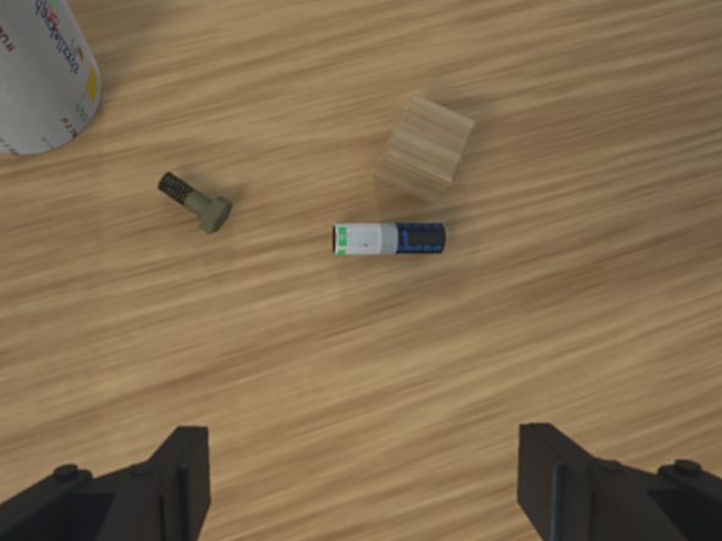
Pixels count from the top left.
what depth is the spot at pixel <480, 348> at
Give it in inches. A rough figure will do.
The depth is 10 in.
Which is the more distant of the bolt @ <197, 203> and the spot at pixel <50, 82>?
I think the bolt @ <197, 203>.
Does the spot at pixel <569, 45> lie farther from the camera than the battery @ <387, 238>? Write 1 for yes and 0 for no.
1
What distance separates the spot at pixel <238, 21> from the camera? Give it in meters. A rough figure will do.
Maybe 0.27 m.
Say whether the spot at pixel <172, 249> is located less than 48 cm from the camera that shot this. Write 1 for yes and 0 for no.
1
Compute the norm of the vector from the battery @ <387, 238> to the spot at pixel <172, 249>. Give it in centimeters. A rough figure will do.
Roughly 10 cm.
